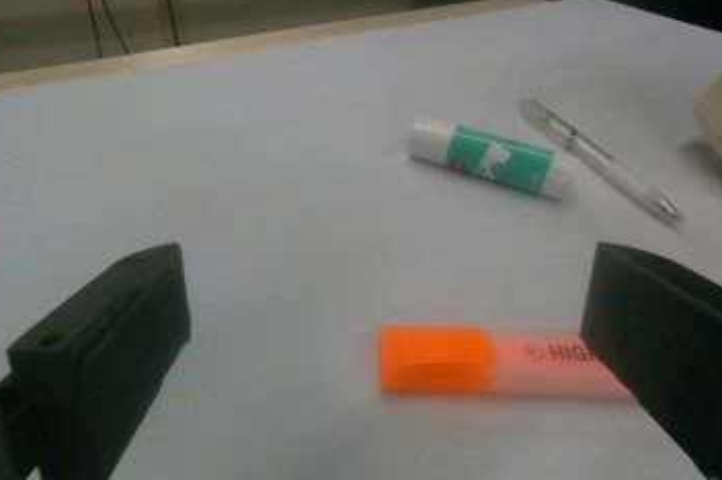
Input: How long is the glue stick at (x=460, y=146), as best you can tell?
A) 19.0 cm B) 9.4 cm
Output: B) 9.4 cm
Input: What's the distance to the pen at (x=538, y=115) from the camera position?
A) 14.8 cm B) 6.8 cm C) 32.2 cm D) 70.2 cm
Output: C) 32.2 cm
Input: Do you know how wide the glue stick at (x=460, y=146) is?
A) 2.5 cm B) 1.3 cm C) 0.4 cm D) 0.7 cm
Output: A) 2.5 cm
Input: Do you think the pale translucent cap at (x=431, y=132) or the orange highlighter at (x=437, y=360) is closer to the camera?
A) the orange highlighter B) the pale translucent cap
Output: A) the orange highlighter
